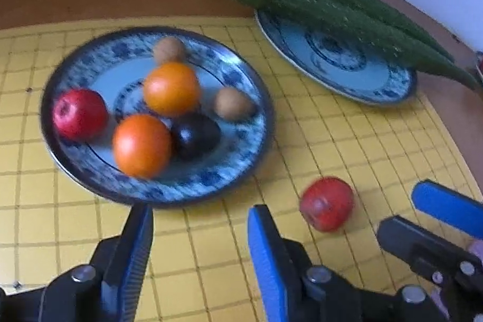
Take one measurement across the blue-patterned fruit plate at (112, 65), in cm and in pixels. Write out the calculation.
Actual span ~ 14.6 cm
Edges: (41, 103), (273, 129)
Span in pixels = sqrt((273 - 41)**2 + (129 - 103)**2) = 233 px
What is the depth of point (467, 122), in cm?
28.0
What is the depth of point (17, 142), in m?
0.181
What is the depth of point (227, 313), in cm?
14.3
